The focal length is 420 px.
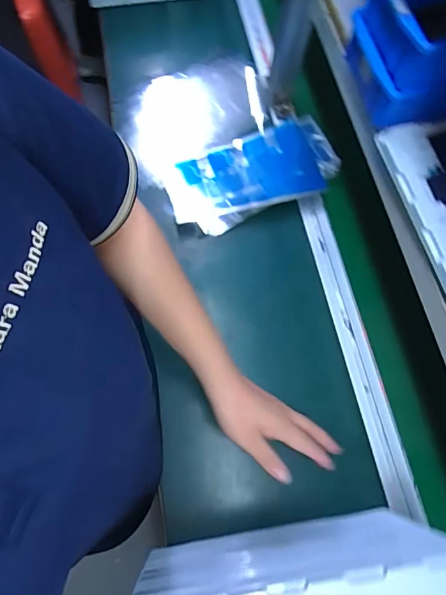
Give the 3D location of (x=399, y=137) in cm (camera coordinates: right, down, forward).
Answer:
(19.5, -18.5, 48.6)

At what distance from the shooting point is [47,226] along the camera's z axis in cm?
21.8

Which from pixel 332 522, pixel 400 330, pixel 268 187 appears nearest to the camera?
pixel 332 522

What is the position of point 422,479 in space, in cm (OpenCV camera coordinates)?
(30.2, 27.4, 73.2)

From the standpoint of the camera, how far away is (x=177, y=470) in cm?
62.6

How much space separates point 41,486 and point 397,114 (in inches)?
19.19

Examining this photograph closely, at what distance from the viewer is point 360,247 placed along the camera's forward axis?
79.1 cm

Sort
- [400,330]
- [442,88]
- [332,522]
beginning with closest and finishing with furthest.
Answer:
[442,88], [332,522], [400,330]

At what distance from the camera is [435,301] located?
48.3 cm

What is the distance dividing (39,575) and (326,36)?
0.69m

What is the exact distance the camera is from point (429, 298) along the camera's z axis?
490 mm

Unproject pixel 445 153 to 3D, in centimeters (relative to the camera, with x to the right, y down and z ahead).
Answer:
(24.3, -16.6, 48.6)

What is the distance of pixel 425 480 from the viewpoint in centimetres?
72.9

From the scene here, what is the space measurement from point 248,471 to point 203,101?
0.64 metres

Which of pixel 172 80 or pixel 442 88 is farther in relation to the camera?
pixel 172 80

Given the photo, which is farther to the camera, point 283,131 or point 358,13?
point 283,131

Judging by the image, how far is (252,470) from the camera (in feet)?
2.07

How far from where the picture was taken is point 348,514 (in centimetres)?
60.4

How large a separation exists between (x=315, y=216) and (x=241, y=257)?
14.2cm

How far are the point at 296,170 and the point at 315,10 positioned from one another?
232mm

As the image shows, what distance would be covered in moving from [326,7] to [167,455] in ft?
2.18

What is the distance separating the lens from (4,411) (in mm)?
204

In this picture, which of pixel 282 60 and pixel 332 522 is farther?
pixel 282 60
